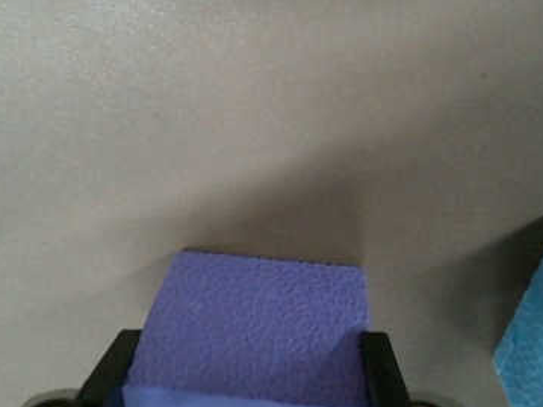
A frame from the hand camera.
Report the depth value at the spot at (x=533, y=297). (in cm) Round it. 18 cm.
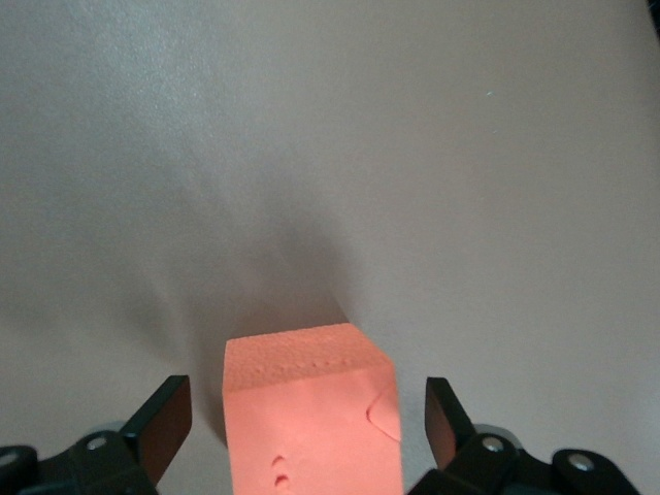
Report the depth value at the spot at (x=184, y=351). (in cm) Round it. 18 cm.
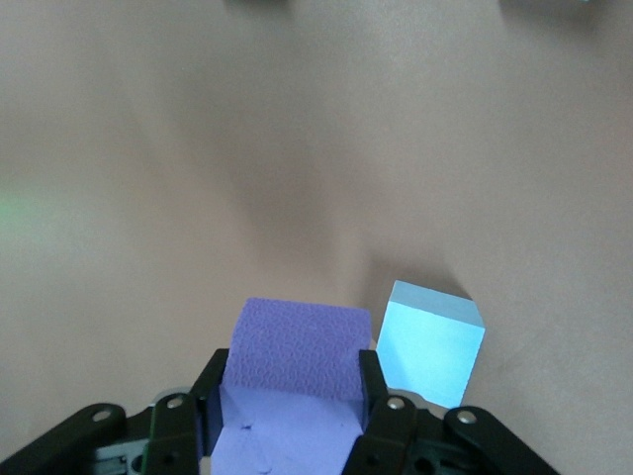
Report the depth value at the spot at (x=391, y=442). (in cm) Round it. 9 cm.
